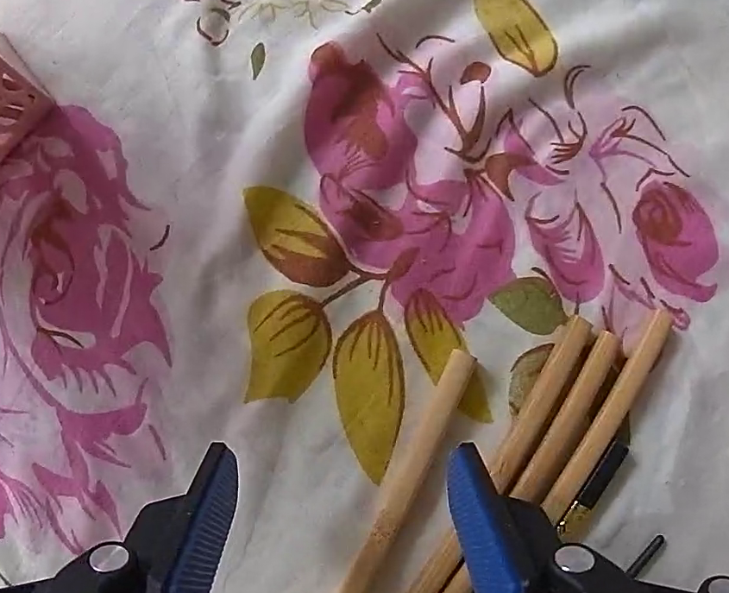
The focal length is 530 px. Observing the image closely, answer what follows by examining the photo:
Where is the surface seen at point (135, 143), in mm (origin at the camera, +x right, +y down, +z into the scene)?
(-75, -51, 160)

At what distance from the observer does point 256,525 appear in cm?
14.3

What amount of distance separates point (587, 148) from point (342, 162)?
77mm

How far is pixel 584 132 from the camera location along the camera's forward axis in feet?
0.51

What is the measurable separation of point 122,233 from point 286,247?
54 mm

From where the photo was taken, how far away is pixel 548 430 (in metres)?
0.14

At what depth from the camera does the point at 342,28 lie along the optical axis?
15.5cm

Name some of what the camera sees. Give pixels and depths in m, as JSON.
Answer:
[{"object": "flowered cloth", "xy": [519, 48], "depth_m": 0.158}]

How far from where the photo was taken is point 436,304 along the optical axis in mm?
150

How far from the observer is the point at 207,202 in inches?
6.12

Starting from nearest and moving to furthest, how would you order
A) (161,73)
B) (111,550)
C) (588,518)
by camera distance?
1. (111,550)
2. (588,518)
3. (161,73)

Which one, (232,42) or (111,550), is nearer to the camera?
(111,550)

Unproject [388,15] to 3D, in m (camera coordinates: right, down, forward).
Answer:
(0.008, -0.091, 0.156)

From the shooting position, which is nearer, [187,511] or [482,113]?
[187,511]

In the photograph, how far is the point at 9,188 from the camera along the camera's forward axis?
16.0 centimetres

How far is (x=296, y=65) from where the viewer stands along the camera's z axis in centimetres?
16.0

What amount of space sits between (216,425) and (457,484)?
7.3 cm

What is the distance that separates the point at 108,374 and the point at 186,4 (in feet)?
0.43
